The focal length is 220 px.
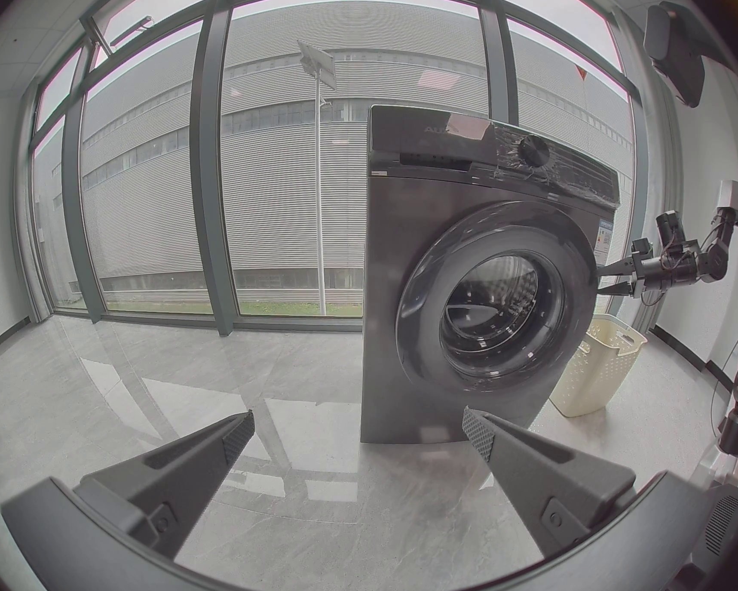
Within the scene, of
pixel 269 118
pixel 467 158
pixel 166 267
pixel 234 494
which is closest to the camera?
pixel 467 158

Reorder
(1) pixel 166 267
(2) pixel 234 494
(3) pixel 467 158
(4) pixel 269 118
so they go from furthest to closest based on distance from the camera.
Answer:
(1) pixel 166 267, (4) pixel 269 118, (2) pixel 234 494, (3) pixel 467 158

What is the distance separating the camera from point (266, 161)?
93.4 cm

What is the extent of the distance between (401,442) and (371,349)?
37.8cm

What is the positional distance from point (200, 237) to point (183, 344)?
0.618 meters

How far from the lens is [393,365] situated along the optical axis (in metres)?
0.475

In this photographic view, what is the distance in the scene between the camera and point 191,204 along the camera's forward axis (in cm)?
96.4

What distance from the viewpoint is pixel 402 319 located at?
1.363 ft

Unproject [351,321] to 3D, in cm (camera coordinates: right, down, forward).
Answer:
(-9.6, 14.4, 124.5)

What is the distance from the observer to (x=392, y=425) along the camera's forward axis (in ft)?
1.844

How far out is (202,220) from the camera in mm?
880

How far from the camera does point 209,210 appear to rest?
2.952ft

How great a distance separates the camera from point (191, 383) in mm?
752

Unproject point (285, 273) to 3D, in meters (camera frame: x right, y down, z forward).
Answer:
(-0.452, -0.123, 1.159)

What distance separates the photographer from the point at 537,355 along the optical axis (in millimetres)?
482

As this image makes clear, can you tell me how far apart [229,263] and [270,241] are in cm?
28.7

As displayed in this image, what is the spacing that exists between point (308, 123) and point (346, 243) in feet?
2.047

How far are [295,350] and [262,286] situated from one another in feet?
1.393

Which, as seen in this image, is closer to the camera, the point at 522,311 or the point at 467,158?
the point at 467,158

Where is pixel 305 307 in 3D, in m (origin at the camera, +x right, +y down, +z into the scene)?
(-0.363, 0.069, 1.240)

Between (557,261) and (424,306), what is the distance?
0.310 m

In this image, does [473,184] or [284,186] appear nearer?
[473,184]
